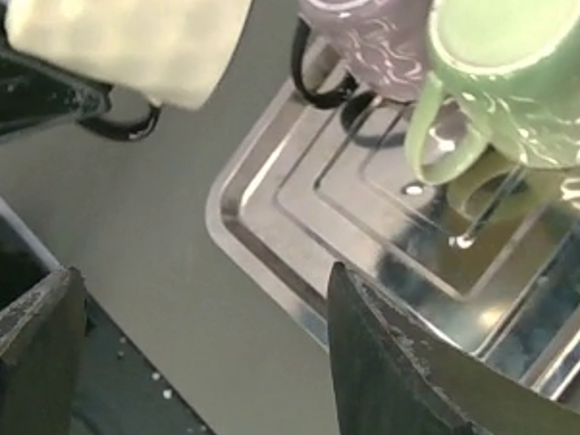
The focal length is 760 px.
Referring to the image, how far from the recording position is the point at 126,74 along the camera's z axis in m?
0.292

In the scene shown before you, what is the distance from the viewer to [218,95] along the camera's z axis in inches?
22.07

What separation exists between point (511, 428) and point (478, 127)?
317 millimetres

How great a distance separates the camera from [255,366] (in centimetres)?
45.8

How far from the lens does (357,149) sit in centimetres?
47.0

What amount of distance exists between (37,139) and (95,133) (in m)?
0.101

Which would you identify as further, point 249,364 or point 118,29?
point 249,364

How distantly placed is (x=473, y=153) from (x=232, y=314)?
0.593 feet

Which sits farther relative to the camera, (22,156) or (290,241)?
(22,156)

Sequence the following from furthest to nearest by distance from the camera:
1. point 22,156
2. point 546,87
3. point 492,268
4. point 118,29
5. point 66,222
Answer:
point 22,156
point 66,222
point 492,268
point 546,87
point 118,29

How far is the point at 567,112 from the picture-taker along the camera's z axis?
346 millimetres

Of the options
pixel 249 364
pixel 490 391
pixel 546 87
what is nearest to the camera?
pixel 490 391

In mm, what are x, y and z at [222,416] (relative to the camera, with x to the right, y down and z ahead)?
(-41, 120, 459)

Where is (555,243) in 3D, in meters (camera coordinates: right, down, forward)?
(0.129, 0.012, 0.382)

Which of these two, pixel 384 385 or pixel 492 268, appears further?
pixel 492 268

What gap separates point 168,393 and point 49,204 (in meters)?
0.234

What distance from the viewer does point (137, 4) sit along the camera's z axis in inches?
10.77

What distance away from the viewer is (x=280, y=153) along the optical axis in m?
0.504

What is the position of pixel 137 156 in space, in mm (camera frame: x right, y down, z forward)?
(-121, -48, 592)

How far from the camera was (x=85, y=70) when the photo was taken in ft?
0.958

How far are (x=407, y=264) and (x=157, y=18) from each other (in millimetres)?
211

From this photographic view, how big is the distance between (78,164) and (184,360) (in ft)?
0.750

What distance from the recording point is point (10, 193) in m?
0.678
